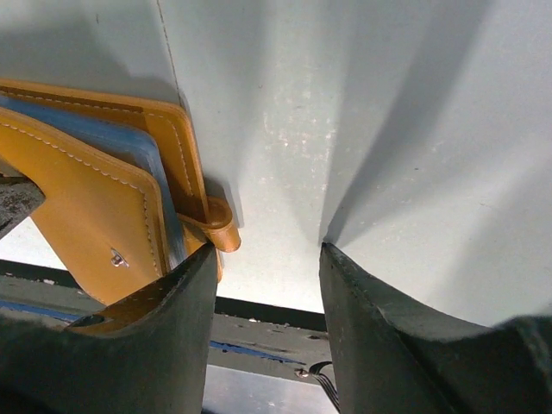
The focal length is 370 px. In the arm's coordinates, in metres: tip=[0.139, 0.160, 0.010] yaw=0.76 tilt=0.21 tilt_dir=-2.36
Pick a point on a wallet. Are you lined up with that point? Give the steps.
Wallet: at (103, 147)
Going straight down, the gripper lands at: (270, 242)
Error right in the image ≈ -0.044 m
Error up in the image ≈ 0.058 m
Image right, in the arm's axes = (cos(yaw), sin(yaw)) = (cos(0.76), sin(0.76)) = (0.725, 0.689)
Image up, in the arm's axes = (-sin(yaw), cos(yaw)) = (-0.689, 0.725)
Move = error right · image right + error up · image up = -0.044 · (0.725, 0.689) + 0.058 · (-0.689, 0.725) = (-0.072, 0.012) m
New position = tip + move = (0.139, 0.160) + (-0.072, 0.012) = (0.067, 0.172) m
Length of the move = √((-0.072)² + 0.012²) = 0.073 m
Lined up (within 0.02 m)? 0.073 ≥ 0.02, so no
